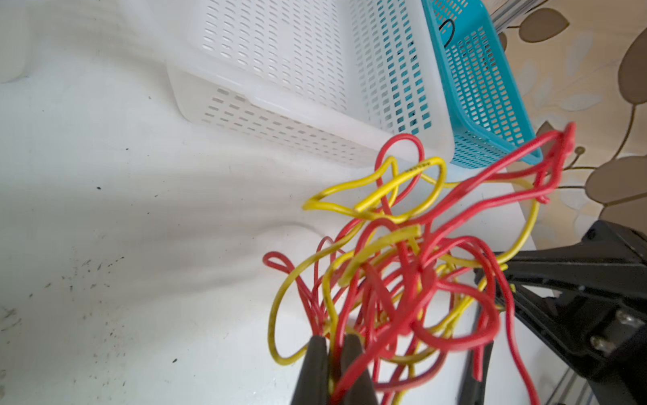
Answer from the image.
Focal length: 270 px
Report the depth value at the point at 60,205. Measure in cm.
16.8 centimeters
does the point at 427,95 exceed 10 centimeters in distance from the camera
yes
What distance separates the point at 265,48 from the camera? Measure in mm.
292 millimeters
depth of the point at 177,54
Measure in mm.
126 millimeters
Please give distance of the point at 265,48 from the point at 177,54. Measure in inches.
7.5 inches
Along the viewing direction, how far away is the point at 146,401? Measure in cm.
16.3 centimeters
